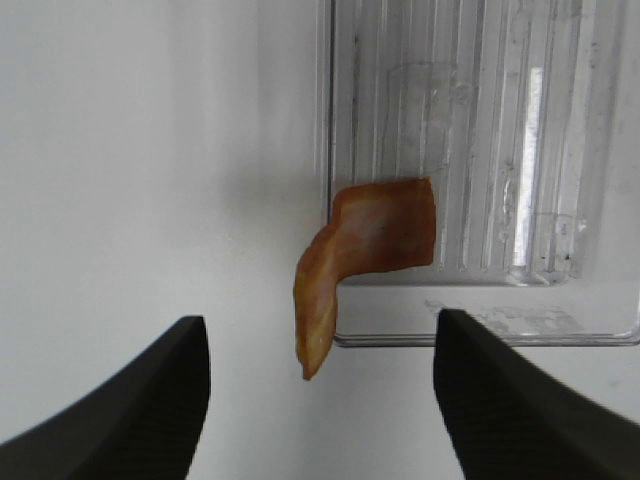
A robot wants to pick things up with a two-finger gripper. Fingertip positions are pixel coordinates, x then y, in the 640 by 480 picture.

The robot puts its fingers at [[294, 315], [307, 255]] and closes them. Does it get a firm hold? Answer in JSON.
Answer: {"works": false, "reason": "too_narrow"}

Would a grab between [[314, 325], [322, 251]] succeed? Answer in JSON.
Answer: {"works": false, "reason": "too_narrow"}

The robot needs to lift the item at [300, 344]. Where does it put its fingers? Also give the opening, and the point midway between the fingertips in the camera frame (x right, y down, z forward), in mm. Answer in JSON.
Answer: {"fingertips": [[257, 276], [364, 290]], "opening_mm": 39, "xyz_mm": [-2, 24, 178]}

